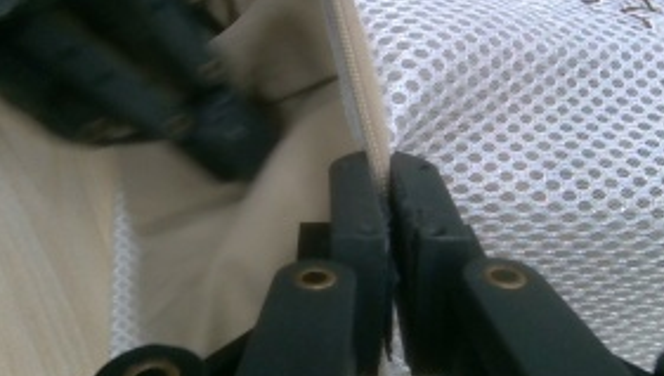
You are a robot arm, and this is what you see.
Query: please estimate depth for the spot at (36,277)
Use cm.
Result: The camera is 20.3 cm from the spot at (36,277).
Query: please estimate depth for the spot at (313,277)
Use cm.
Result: The camera is 7.0 cm from the spot at (313,277).
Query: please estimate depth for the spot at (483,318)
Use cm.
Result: The camera is 6.3 cm from the spot at (483,318).
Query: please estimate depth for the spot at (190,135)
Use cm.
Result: The camera is 15.5 cm from the spot at (190,135).
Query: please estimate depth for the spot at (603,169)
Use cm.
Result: The camera is 11.1 cm from the spot at (603,169).
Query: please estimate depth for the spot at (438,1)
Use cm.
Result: The camera is 12.0 cm from the spot at (438,1).
